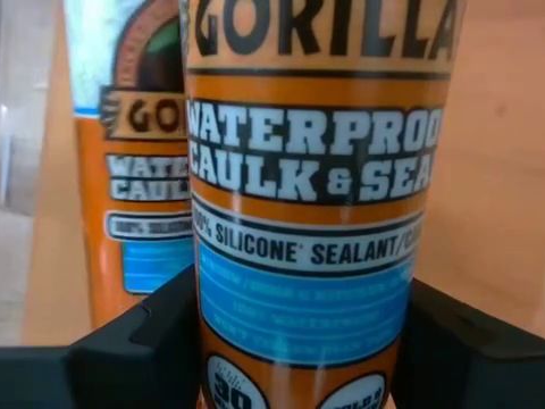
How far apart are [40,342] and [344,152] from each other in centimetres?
21.7

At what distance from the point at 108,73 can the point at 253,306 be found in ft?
0.20

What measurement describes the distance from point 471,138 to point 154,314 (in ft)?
0.42

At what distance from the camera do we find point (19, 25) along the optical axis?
0.18 m

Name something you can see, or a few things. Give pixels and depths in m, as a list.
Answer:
- orange Gorilla sealant tube (302, 193): 0.057 m

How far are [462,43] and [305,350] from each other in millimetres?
130

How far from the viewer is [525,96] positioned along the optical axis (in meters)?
0.14

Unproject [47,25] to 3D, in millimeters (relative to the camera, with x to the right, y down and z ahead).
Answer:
(-117, -92, 180)

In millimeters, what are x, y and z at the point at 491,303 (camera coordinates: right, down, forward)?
(83, 38, 144)

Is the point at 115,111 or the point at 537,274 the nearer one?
the point at 115,111

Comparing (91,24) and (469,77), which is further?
(469,77)

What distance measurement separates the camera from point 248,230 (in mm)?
60

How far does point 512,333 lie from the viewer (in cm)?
6.3

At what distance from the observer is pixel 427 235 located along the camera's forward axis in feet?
0.48

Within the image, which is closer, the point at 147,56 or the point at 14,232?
the point at 147,56

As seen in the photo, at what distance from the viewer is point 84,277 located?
18.7 centimetres

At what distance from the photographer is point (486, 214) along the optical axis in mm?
141

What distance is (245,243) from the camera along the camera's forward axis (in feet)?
0.20
